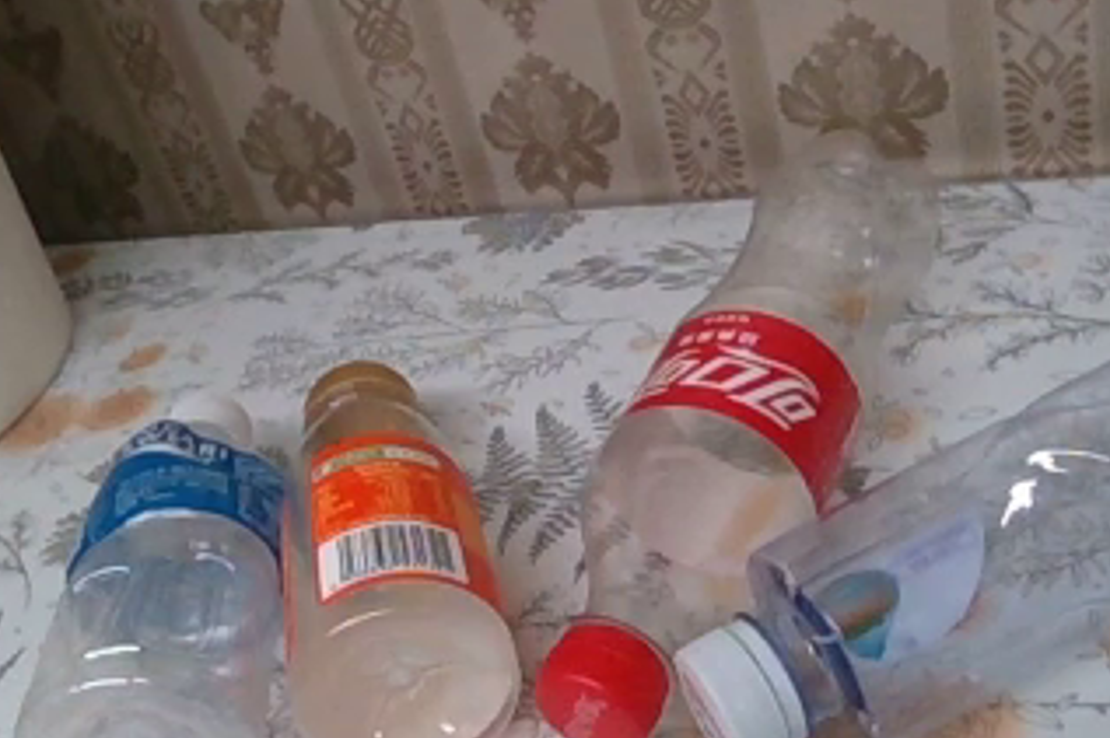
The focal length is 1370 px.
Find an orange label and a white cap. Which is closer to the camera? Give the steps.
Orange label: at (390, 501), depth ≈ 36.4 cm
White cap: at (740, 694), depth ≈ 30.6 cm
Comparison: 30.6 < 36.4
Closer: white cap
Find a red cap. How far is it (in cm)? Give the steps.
Position in the image: (607, 680)
Edges: (546, 657), (659, 714)
Apparent size = √((659 - 546)² + (714 - 657)²) = 127 px
True size ≈ 2.9 cm
Depth = focal length × true size / apparent size = 1370 × 2.9 / 127 = 31.3 cm
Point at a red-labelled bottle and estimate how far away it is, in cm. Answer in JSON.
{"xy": [726, 452], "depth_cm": 35.3}
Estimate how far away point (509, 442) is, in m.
0.476
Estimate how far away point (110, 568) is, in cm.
38.1
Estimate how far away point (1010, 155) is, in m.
0.551
